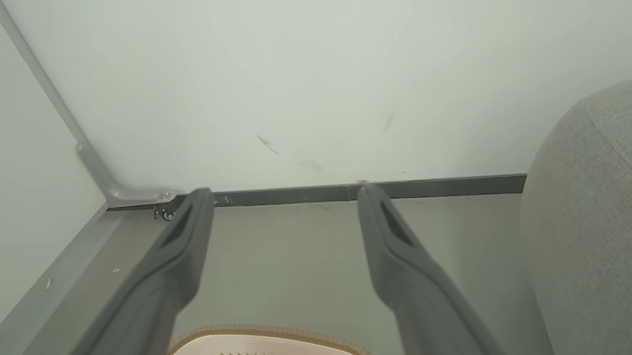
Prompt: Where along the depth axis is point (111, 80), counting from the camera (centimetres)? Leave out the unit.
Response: 84

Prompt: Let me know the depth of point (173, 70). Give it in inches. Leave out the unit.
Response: 32

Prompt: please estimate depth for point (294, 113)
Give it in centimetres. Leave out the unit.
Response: 81

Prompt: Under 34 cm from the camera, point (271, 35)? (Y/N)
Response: N

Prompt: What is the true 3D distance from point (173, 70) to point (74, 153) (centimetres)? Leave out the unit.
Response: 38

